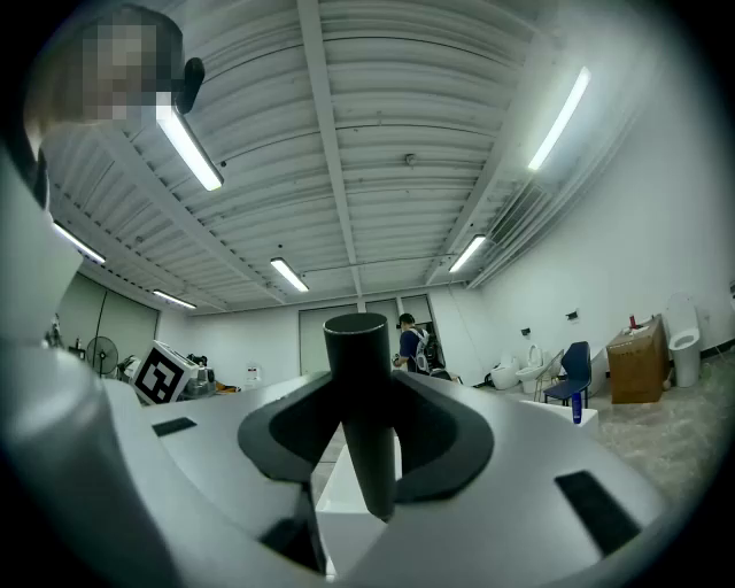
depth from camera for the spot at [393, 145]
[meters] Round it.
1.3 m
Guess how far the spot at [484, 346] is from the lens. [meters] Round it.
3.7 m
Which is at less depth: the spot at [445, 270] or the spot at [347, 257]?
The spot at [347, 257]
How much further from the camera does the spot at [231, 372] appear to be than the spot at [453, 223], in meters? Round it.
1.1 m
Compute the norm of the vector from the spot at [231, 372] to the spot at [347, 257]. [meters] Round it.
4.2 m
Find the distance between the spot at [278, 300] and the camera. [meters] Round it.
3.8 m
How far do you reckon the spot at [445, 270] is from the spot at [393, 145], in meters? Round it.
3.1 m
